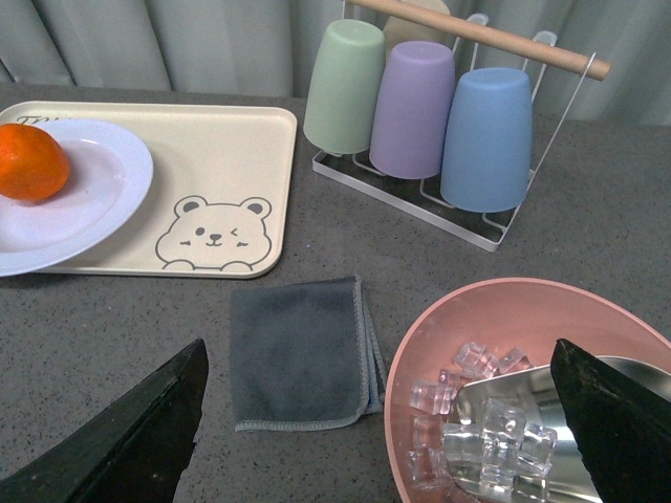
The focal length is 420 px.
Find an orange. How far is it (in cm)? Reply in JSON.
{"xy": [34, 161], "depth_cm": 40.5}
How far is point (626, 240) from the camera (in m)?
0.441
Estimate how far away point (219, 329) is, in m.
0.366
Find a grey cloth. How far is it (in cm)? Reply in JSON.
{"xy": [308, 371], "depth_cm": 33.6}
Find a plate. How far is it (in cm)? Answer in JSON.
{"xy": [49, 231], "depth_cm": 42.6}
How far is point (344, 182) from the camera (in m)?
0.481
